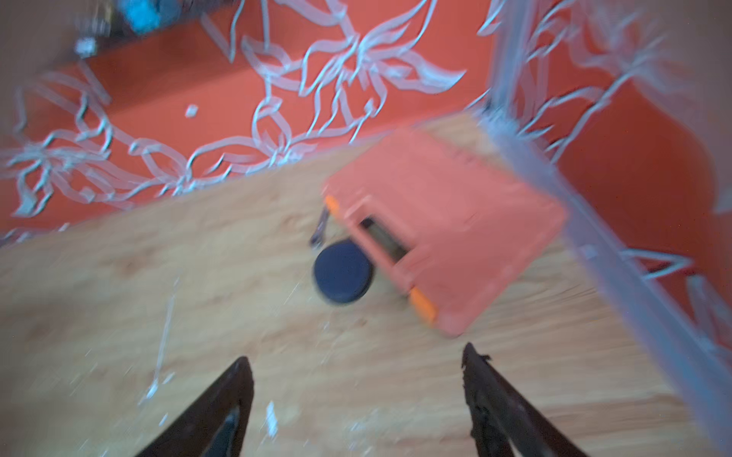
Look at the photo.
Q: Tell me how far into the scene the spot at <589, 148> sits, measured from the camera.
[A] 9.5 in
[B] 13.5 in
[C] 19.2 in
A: B
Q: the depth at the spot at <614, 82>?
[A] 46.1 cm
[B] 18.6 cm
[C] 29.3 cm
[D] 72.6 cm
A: C
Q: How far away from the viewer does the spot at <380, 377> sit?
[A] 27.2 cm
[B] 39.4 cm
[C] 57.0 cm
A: A
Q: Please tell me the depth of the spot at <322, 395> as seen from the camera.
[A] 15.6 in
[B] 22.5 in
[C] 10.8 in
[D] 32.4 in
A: C
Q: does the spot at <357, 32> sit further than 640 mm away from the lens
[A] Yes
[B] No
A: B
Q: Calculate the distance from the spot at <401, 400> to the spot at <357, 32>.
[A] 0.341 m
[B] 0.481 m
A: B
